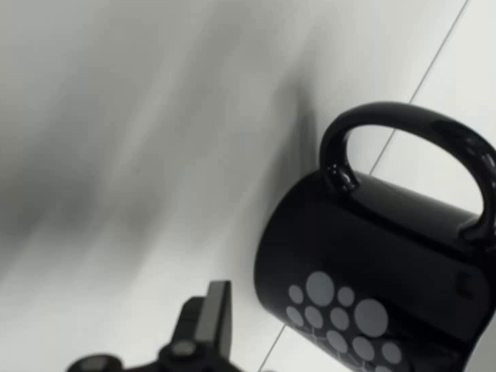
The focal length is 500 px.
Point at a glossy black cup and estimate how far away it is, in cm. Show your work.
Location: (384, 270)
Edges: (332, 354), (475, 132)
Span in pixels = √((475 − 332)² + (354 − 132)²) = 264 px
Actual span ≈ 10.2 cm
Distance from the camera = focal length × actual span / span in pixels = 500 × 10.2 / 264 = 19.3 cm
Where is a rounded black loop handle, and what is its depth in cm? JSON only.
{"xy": [405, 117], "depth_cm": 17.4}
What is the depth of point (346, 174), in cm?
20.9
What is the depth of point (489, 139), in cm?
36.3
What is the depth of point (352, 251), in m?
0.201
